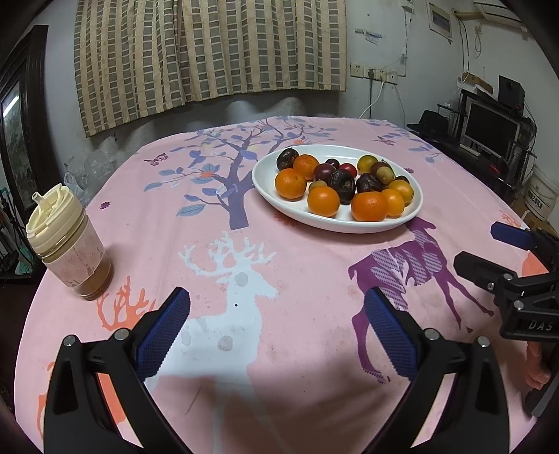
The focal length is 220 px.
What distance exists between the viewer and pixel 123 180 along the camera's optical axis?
384mm

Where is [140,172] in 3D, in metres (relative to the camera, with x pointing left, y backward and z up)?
(0.310, -0.407, 0.131)

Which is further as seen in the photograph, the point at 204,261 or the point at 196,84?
the point at 196,84

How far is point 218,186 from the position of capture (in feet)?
1.114

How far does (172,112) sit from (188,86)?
206 mm

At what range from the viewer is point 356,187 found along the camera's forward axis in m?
0.268

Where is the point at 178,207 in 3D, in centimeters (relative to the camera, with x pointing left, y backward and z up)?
(14.6, -29.7, 3.3)

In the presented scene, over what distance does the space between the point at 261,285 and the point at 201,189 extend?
21.6cm

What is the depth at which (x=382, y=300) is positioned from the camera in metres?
0.086

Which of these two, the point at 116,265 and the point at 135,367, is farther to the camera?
the point at 116,265

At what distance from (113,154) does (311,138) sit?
1.135 m

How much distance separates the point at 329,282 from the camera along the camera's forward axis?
19.4 centimetres

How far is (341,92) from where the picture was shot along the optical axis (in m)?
0.973

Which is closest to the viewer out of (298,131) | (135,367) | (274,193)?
(135,367)

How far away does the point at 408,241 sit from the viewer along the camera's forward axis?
0.225 metres

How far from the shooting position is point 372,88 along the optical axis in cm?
96.1

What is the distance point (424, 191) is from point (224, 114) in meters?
0.987
